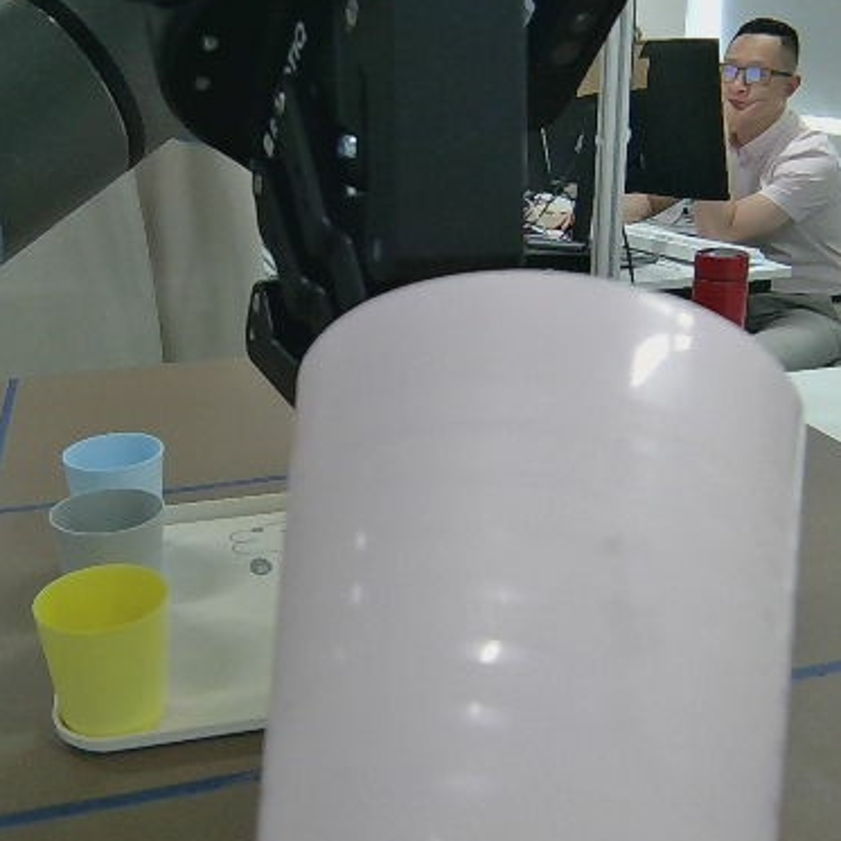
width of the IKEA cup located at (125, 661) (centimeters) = 7
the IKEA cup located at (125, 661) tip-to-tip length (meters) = 0.10
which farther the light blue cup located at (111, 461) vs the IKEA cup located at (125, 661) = light blue cup
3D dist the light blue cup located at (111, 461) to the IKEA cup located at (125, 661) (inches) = 11
